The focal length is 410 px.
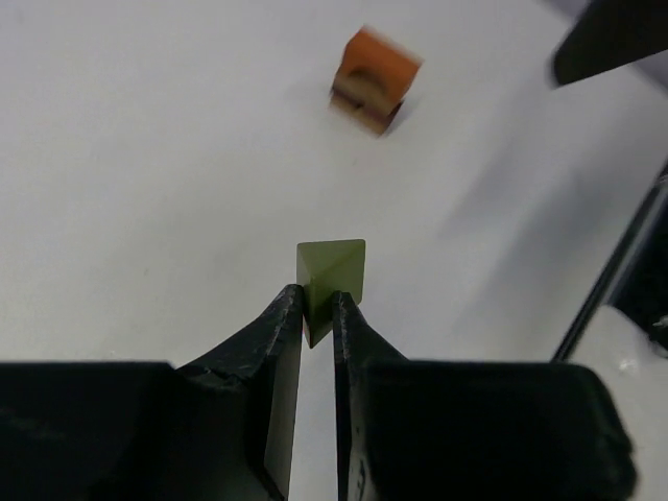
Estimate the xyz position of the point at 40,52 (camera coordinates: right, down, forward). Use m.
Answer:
(-0.257, -0.177, 0.355)

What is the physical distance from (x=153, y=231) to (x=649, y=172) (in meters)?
0.519

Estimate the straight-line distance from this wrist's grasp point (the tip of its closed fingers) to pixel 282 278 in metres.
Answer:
0.173

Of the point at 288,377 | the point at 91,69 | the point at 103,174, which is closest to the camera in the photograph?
the point at 288,377

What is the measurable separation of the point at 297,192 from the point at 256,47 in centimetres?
17.1

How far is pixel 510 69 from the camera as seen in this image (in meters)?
0.477

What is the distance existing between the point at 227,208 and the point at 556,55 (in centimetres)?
24.7

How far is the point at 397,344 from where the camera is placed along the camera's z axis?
0.317 m

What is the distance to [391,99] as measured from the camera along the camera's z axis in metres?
0.353

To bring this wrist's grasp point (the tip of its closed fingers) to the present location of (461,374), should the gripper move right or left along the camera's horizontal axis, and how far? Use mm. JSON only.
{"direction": "right", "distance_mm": 17}

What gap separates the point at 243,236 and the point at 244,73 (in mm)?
173

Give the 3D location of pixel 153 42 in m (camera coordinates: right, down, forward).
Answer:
(-0.171, -0.201, 0.385)

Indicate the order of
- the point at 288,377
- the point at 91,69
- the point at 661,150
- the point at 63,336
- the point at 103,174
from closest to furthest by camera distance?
the point at 288,377
the point at 63,336
the point at 103,174
the point at 91,69
the point at 661,150

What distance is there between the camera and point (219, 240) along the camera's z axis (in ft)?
1.053

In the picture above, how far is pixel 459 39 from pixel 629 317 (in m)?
0.353

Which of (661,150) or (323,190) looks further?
(661,150)

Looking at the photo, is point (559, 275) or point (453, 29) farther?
point (453, 29)

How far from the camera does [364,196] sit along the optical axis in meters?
0.365

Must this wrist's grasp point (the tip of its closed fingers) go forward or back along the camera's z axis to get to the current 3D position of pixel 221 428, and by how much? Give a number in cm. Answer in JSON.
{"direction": "back", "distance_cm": 9.9}

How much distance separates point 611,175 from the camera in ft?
1.447

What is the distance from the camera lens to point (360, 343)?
9.3 centimetres

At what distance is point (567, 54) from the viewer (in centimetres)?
17.4

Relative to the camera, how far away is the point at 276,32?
0.423 meters

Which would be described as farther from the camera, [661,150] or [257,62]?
[661,150]

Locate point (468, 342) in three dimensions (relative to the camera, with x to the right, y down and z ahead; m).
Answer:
(0.108, 0.071, 0.330)

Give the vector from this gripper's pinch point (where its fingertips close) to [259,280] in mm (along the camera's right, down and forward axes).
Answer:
(-51, 3, 165)
